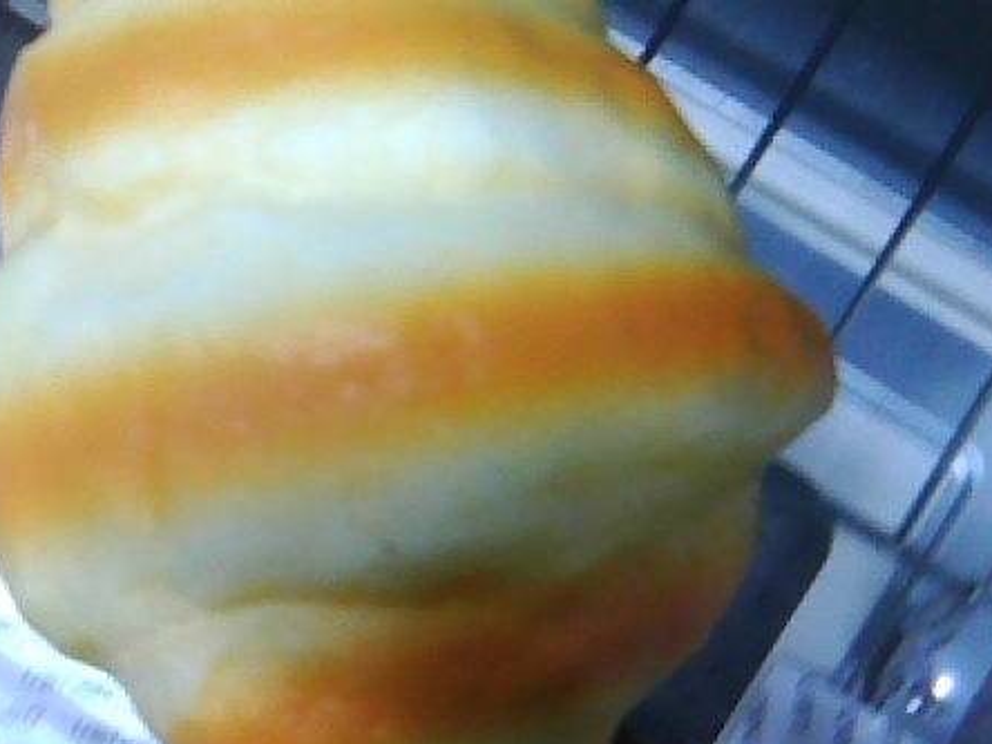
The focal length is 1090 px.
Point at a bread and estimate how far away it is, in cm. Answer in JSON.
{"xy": [387, 369], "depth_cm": 7.4}
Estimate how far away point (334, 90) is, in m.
0.078
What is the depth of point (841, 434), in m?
0.190
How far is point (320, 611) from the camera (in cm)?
8.0
